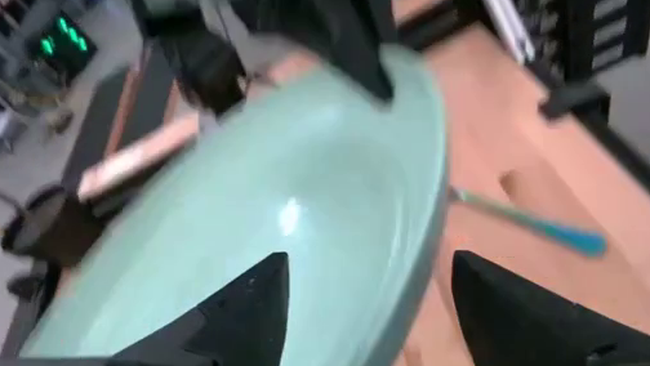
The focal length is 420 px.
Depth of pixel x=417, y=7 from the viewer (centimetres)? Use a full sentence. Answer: The camera sees pixel x=417, y=7 at a depth of 62.8 centimetres.
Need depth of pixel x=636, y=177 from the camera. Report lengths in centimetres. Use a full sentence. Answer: Pixel x=636, y=177 lies at roughly 34.3 centimetres from the camera.
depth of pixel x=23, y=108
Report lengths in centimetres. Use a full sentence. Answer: Along the camera's viewing axis, pixel x=23, y=108 is 401.8 centimetres out.
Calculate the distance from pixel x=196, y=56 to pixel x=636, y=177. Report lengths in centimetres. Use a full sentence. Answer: The 3D distance between pixel x=196, y=56 and pixel x=636, y=177 comes to 52.6 centimetres.
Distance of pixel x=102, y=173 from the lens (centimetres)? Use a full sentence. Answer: Along the camera's viewing axis, pixel x=102, y=173 is 78.2 centimetres out.
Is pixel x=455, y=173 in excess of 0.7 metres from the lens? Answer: no
